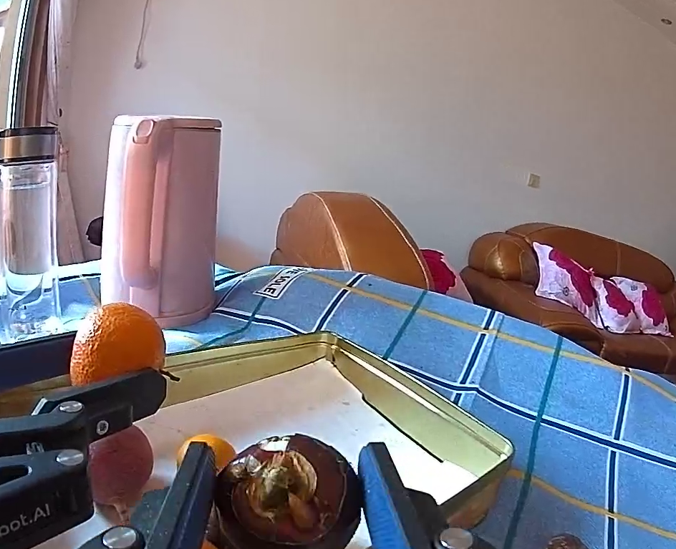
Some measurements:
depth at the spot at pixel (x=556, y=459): 12in
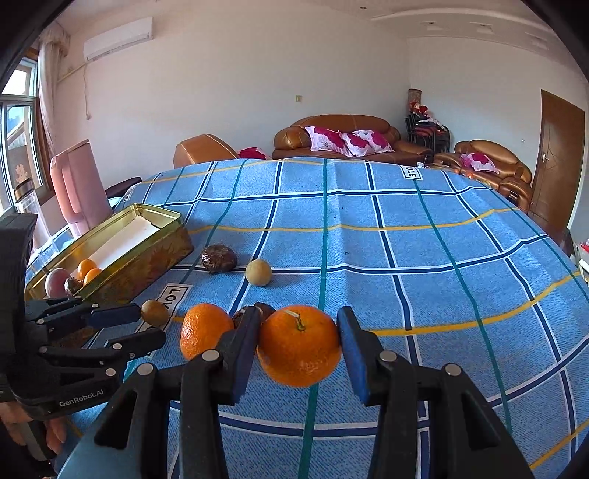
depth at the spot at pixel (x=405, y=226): 11in
